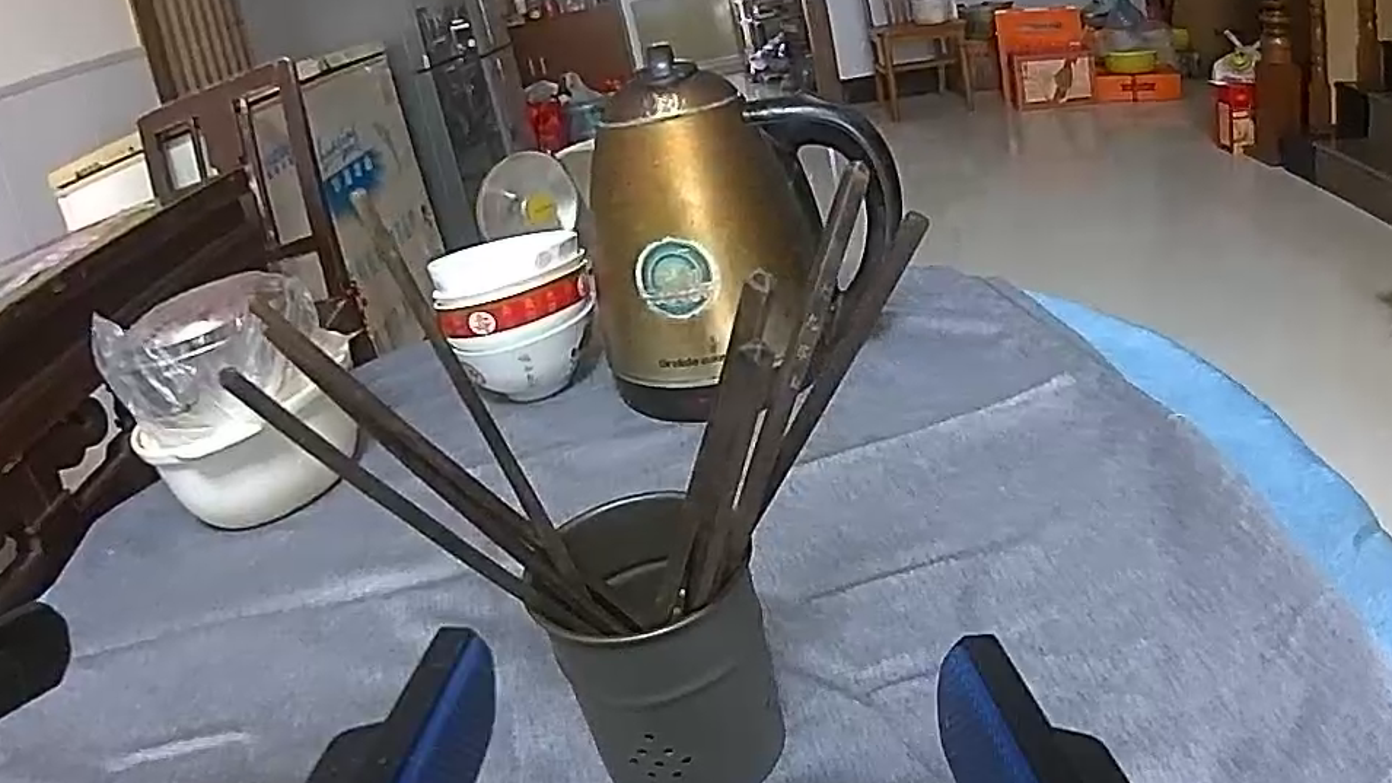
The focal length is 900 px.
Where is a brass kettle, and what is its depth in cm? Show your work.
Position in the image: (701, 193)
Opposite edges: (664, 419), (776, 98)
Size in the image = √((776 - 664)² + (419 - 98)²) = 340 px
Physical size ≈ 22.2 cm
Depth = focal length × physical size / size in the image = 900 × 22.2 / 340 = 58.8 cm
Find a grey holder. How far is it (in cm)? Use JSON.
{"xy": [685, 719], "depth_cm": 29.4}
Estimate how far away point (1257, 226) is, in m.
2.211
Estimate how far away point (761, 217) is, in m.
0.551
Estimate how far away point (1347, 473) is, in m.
1.256
